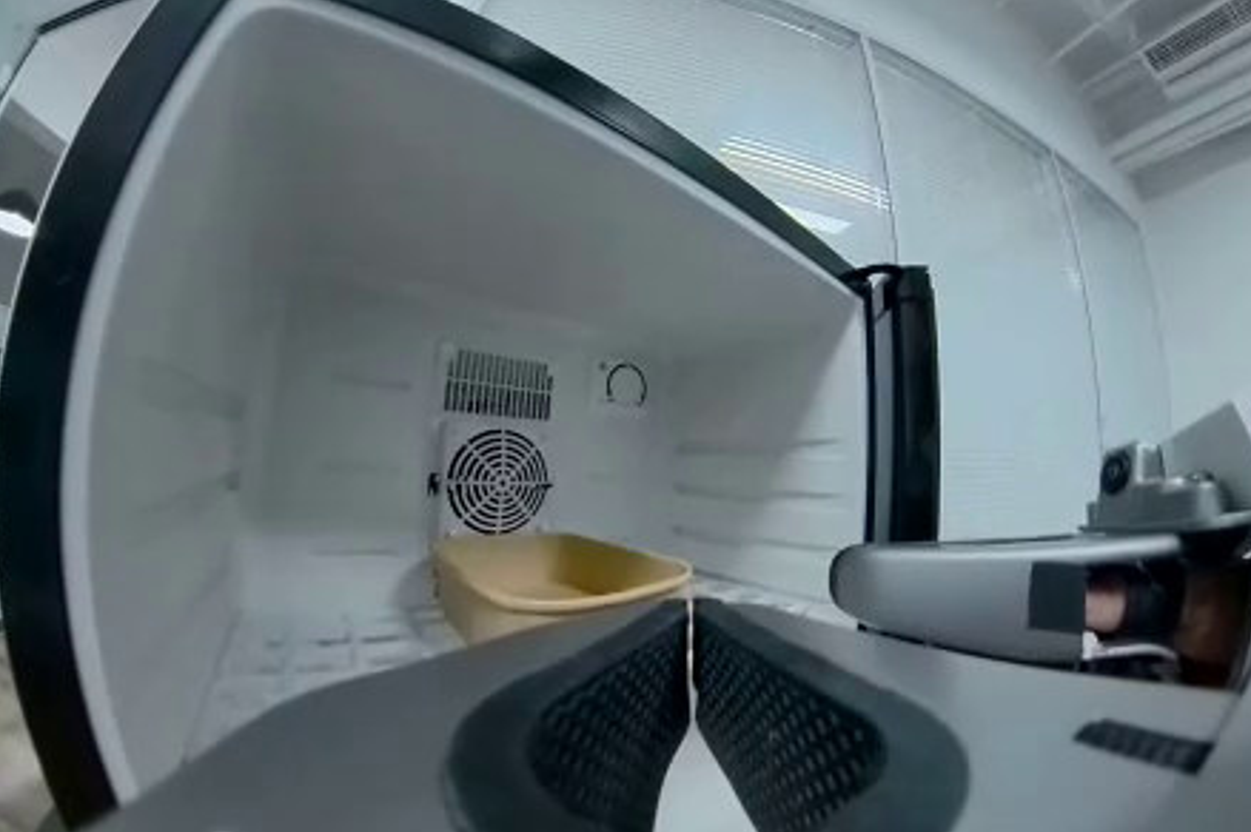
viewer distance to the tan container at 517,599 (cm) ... 17.0
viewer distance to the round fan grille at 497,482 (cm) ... 30.6
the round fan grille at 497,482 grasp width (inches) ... 3.1
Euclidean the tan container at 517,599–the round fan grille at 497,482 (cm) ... 15.3
